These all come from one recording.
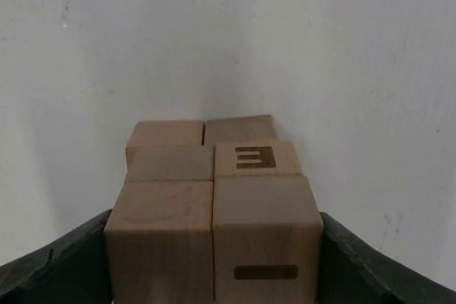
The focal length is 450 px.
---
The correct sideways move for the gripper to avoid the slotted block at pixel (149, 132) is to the right.
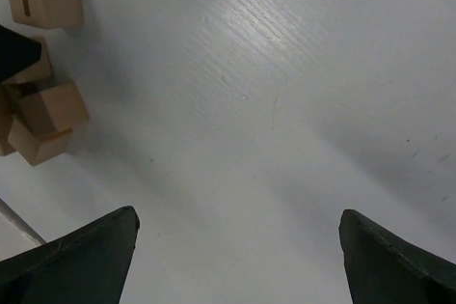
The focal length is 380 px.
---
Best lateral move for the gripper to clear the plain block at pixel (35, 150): right.
